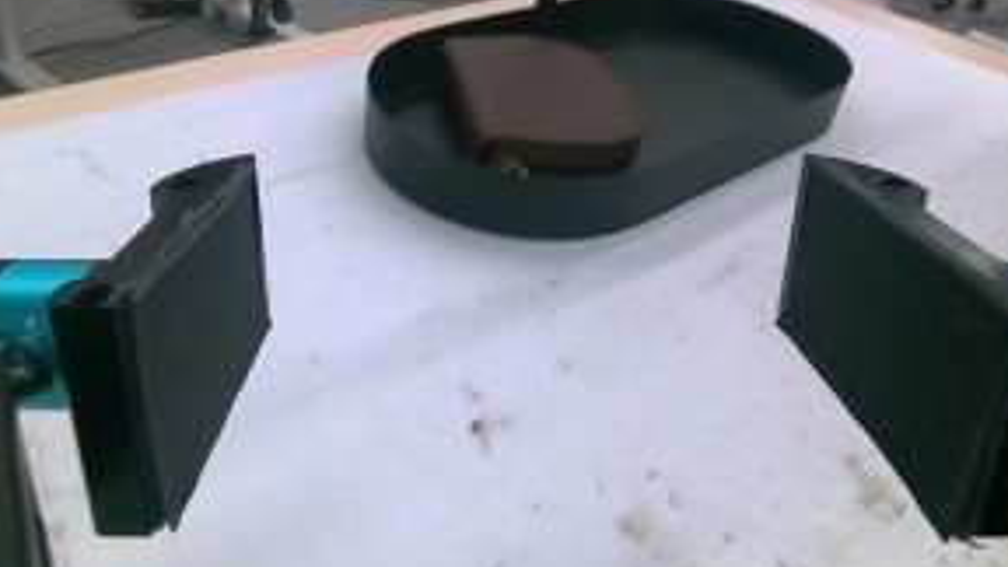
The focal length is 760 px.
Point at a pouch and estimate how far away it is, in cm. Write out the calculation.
Pixel: (540, 103)
Endpoints: (456, 103), (642, 103)
Apparent span = 642 - 456 = 186 px
Real span: about 8.8 cm
Depth = focal length * real span / apparent span = 760 * 8.8 / 186 = 36.0 cm
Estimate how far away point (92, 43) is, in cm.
182.6
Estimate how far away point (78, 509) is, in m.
0.191
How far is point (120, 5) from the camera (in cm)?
202.7
